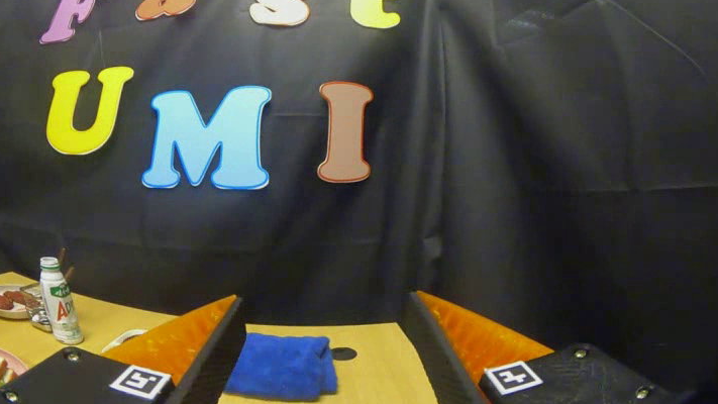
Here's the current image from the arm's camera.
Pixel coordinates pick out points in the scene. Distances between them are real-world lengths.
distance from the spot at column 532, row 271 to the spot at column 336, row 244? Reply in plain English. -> Measured point to point, the spot at column 532, row 271 and the spot at column 336, row 244 are 0.485 metres apart.
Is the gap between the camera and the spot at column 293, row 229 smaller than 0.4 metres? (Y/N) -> N
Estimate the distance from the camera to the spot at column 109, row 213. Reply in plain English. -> The depth of the spot at column 109, row 213 is 0.700 metres.
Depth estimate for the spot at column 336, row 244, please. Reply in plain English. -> The spot at column 336, row 244 has a depth from the camera of 0.838 metres.
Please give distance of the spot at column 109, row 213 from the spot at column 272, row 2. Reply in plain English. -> Going straight from the spot at column 109, row 213 to the spot at column 272, row 2 covers 0.858 metres.
